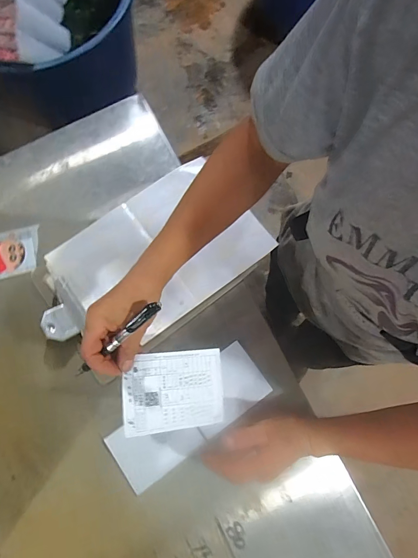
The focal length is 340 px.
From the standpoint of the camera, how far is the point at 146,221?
0.587 m

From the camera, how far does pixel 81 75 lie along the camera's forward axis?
1.178 metres

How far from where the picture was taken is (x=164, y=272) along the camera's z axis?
39.8cm

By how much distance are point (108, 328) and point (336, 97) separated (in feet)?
1.015

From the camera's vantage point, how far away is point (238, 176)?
39.3cm

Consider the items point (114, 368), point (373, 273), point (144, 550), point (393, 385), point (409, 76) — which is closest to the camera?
point (409, 76)

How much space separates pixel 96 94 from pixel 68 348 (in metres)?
1.199

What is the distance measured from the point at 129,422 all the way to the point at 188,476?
179 mm

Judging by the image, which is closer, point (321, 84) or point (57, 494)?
point (321, 84)

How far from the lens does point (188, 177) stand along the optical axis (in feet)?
1.992

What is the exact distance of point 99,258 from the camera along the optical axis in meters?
0.568

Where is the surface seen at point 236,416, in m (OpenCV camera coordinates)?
(0.041, 0.206, 0.505)

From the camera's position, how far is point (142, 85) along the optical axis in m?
1.465

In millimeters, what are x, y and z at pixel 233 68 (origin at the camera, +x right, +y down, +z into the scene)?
(105, -926, 1491)

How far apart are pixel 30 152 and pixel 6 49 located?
0.590 meters

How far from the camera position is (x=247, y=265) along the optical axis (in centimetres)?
55.8

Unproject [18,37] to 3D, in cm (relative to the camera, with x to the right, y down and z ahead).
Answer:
(-53.7, -67.7, 94.9)

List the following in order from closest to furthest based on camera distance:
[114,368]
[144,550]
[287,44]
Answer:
[287,44], [114,368], [144,550]

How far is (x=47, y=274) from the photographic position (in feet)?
1.837

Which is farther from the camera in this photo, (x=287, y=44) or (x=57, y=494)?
(x=57, y=494)

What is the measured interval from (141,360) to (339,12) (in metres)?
0.381

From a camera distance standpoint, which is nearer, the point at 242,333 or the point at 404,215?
the point at 404,215

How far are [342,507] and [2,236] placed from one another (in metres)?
0.686
